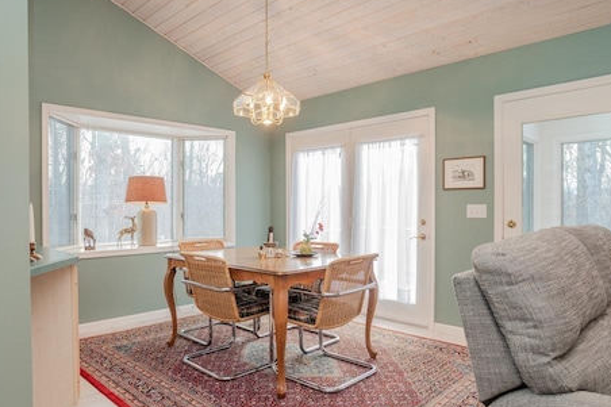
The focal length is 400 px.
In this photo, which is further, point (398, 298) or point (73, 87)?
point (398, 298)

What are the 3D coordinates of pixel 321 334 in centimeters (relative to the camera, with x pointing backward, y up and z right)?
(-311, -101, 11)

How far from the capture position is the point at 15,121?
145 cm

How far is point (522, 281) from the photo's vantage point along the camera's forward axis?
3.98ft

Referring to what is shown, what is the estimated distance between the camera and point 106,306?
3.57 metres

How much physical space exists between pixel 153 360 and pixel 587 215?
3.29 meters

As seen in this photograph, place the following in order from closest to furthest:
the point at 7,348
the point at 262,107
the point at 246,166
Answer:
the point at 7,348
the point at 262,107
the point at 246,166

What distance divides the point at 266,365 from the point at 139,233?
201 centimetres

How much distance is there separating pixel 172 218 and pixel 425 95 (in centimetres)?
292

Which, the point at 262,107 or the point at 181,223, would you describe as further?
the point at 181,223

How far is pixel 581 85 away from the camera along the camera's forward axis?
10.2ft

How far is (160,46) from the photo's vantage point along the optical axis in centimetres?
403

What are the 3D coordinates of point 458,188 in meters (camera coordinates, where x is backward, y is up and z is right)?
(-3.69, 0.12, 1.31)

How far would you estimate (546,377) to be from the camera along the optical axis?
117 cm

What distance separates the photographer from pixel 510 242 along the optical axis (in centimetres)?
137

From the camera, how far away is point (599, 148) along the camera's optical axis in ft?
10.1

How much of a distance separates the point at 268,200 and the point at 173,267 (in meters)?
2.16

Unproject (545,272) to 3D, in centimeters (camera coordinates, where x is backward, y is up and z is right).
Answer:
(-128, -21, 70)

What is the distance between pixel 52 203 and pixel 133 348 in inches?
58.0

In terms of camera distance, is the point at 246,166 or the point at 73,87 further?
the point at 246,166

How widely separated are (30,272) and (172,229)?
2.96 metres

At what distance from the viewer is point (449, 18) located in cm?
315

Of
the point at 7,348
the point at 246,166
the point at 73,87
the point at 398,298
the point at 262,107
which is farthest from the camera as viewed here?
the point at 246,166
